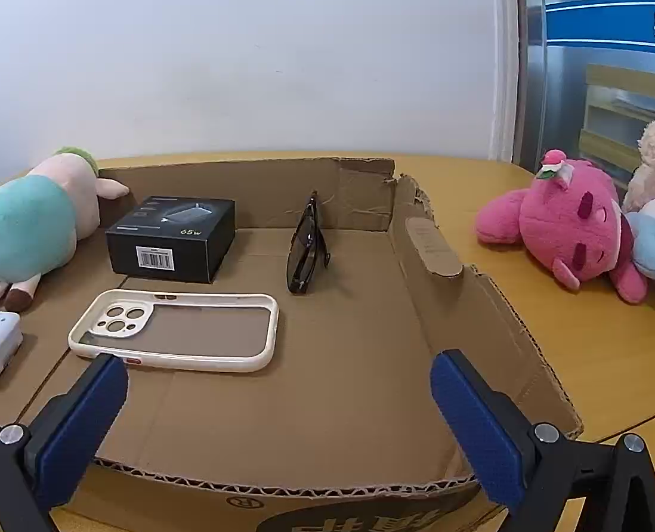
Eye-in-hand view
<question>Give the pixel coordinates of a shallow cardboard tray. If something is missing from the image, reply skip.</question>
<answer>486,311</answer>
<question>How far does the camera sit from pixel 187,425?</question>
<answer>17.7 cm</answer>
<question>What's the length of the vector from pixel 349,38 to pixel 197,341?</question>
<answer>77.0 cm</answer>
<question>Where in the image can you see the black box? If something is missing from the image, reply skip.</question>
<answer>173,240</answer>
<question>Looking at this photo, what's the depth of the white phone case? If something is missing from the image, reply skip.</question>
<answer>24.7 cm</answer>
